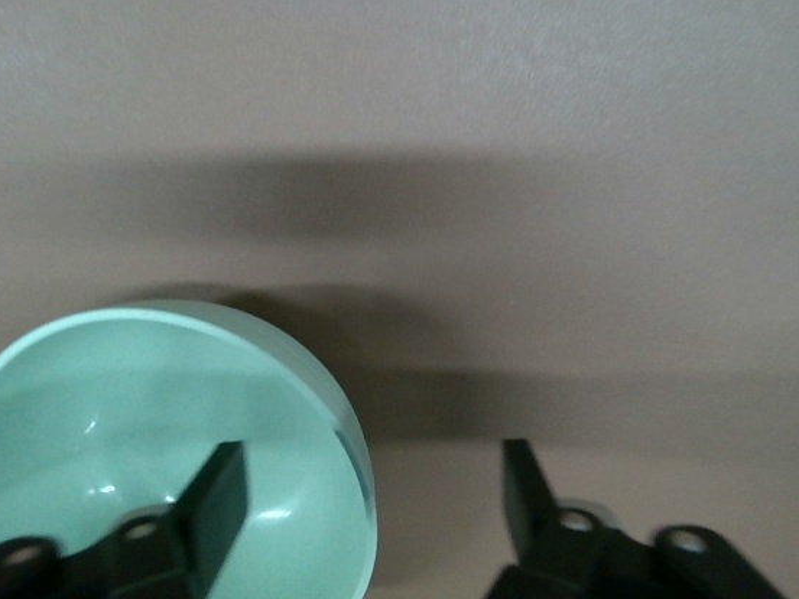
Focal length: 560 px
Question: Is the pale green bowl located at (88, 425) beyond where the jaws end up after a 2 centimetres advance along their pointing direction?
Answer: Yes

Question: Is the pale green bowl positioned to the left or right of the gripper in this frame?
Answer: Left

